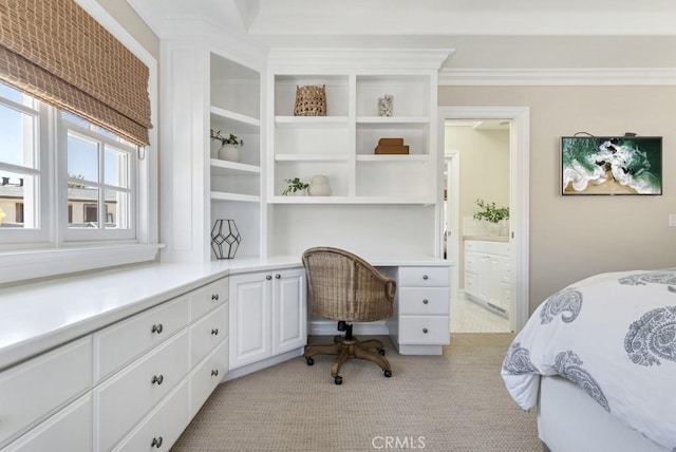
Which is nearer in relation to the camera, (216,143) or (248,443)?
(248,443)

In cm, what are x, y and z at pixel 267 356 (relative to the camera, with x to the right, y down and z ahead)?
(-47, 87, 214)

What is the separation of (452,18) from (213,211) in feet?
7.81

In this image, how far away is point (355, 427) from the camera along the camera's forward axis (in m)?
1.60

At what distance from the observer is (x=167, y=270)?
1822 mm

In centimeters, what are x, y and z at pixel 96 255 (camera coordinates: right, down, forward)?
(-120, 14, 158)

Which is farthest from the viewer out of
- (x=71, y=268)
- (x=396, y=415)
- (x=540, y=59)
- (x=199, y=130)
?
(x=540, y=59)

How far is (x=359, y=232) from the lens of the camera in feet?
9.69

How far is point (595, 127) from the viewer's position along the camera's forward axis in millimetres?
2953

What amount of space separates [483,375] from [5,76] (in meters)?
2.82

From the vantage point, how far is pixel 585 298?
1.11 metres

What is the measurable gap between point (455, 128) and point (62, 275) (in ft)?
15.6

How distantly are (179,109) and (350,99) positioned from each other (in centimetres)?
129

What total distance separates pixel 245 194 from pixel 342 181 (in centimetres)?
86

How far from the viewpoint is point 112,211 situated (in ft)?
6.30

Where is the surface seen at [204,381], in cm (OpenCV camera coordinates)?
(-68, 80, 163)

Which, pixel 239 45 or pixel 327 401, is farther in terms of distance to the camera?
pixel 239 45

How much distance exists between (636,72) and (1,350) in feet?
14.4

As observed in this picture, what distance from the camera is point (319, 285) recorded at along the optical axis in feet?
7.09

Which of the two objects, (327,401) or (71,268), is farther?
(327,401)

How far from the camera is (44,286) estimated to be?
1.27 meters

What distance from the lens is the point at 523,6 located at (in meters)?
2.34

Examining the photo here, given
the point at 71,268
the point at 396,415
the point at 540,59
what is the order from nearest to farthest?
the point at 71,268 → the point at 396,415 → the point at 540,59
